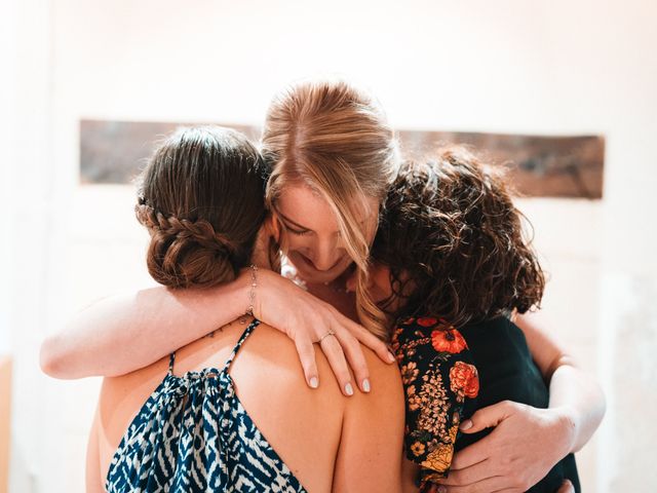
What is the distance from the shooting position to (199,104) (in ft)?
7.97

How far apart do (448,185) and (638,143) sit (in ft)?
5.58

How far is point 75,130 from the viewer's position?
241 centimetres

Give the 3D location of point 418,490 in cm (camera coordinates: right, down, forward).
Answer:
(18, 48, 117)

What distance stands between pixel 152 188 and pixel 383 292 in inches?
21.6

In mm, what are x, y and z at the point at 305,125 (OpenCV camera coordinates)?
(-44, -229, 1119)

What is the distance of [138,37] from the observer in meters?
2.39

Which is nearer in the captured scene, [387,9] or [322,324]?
[322,324]

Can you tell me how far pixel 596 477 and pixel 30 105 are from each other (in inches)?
112

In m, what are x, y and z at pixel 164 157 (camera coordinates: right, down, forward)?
(-0.28, -0.15, 1.00)

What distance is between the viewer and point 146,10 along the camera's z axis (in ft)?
7.82

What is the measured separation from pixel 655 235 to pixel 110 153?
234cm

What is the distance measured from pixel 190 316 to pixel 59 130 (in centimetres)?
174

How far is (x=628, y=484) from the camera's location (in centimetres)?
258

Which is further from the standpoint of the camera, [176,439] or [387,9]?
[387,9]

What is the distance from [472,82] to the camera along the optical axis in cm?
246

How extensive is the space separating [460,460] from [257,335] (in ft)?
1.54

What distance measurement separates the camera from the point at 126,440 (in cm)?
98

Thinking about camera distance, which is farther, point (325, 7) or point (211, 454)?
point (325, 7)

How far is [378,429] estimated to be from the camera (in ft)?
3.22

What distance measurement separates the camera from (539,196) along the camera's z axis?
251 centimetres
